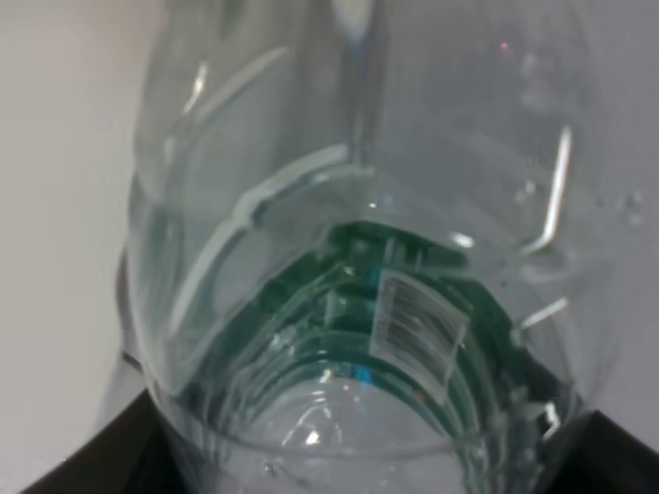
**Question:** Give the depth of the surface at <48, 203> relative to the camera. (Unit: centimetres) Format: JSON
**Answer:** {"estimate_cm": 21.9}

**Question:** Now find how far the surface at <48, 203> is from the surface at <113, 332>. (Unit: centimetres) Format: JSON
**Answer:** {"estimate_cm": 9.5}

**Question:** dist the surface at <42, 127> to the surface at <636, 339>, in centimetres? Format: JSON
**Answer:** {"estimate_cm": 25.5}

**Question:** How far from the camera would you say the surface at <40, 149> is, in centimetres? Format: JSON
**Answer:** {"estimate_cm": 20.5}

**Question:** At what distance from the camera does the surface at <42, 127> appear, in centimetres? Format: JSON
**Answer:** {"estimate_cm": 20.1}

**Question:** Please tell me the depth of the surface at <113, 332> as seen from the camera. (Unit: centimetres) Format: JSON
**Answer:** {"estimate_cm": 29.6}

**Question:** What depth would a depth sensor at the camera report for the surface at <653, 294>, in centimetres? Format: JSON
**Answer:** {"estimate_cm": 27.6}

